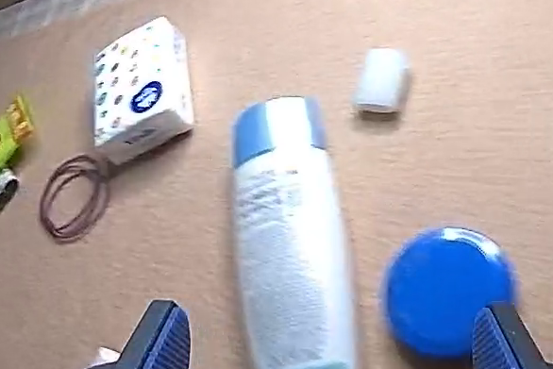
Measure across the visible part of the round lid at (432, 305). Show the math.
Physical span ≈ 5.2 cm
Edge pixels: (400, 346), (488, 237)
Span in the image = √((488 - 400)² + (346 - 237)²) = 140 px
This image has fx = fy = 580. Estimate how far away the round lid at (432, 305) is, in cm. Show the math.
Depth = focal length · physical span / span in the image = 580 · 5.2 / 140 = 21.5 cm
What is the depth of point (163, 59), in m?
0.316
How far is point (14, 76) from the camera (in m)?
0.430
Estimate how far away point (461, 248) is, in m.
0.215
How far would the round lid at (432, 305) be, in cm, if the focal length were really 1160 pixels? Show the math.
Depth = focal length · physical span / span in the image = 1160 · 5.2 / 140 = 43.1 cm
